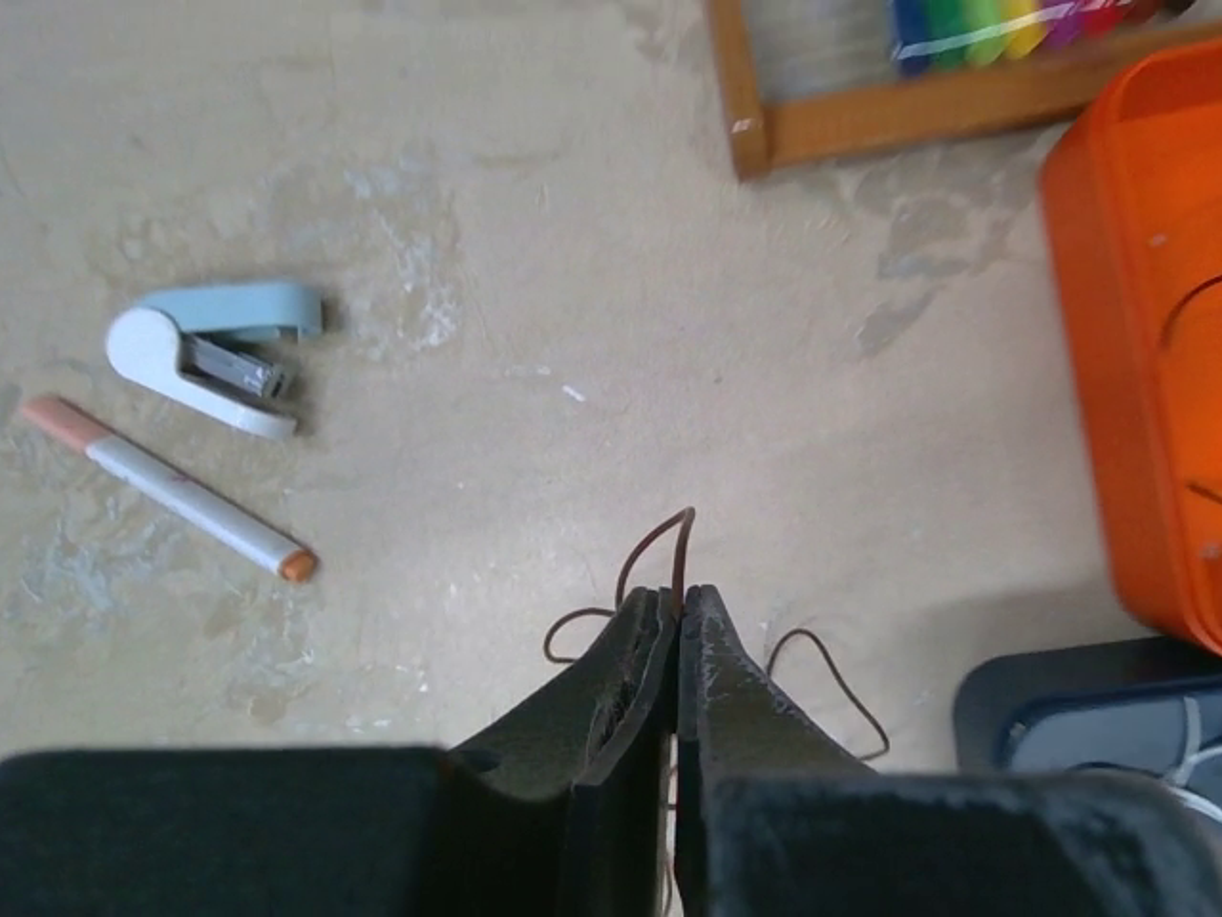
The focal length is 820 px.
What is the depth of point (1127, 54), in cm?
27.0
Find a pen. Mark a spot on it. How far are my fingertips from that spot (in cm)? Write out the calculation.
Where the fingertips would meet: at (679, 605), depth ≈ 14.8 cm
Pen: at (50, 411), depth ≈ 30.4 cm
Forward = object depth − fingertip depth = 30.4 − 14.8 = 15.6 cm
Right of the fingertips ≈ -24.4 cm
Down from the fingertips ≈ -4.5 cm
Distance = √(forward² + right² + down²) = √(15.6² + (-24.4)² + (-4.5)²) = 29.3 cm
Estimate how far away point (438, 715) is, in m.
0.305
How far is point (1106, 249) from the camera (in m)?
0.251
